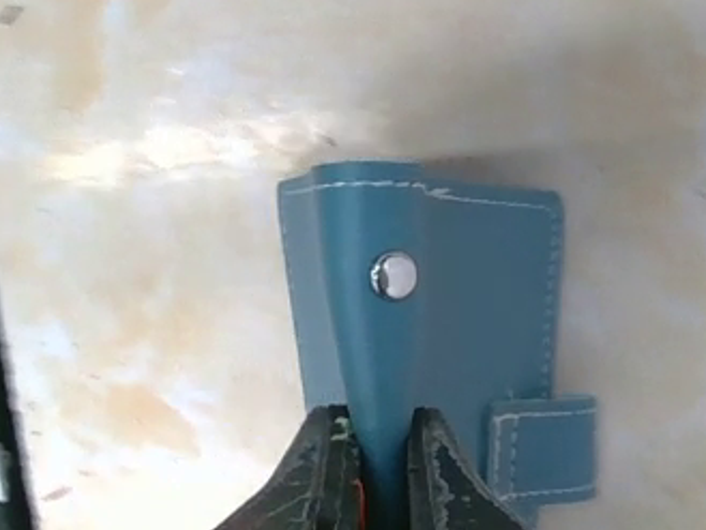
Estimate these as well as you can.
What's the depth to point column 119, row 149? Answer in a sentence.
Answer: The distance between the camera and point column 119, row 149 comes out to 202 millimeters.
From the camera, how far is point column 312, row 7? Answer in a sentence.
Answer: From the viewpoint of this photo, point column 312, row 7 is 193 millimeters away.
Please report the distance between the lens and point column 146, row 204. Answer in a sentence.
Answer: The range from the camera to point column 146, row 204 is 203 millimeters.
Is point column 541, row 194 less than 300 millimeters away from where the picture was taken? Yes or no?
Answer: Yes.
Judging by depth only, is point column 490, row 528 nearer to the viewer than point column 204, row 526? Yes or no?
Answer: Yes.
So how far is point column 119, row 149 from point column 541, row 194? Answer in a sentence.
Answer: The real-world distance between point column 119, row 149 and point column 541, row 194 is approximately 90 millimeters.
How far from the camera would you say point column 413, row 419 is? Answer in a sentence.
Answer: In camera coordinates, point column 413, row 419 has a depth of 130 millimeters.
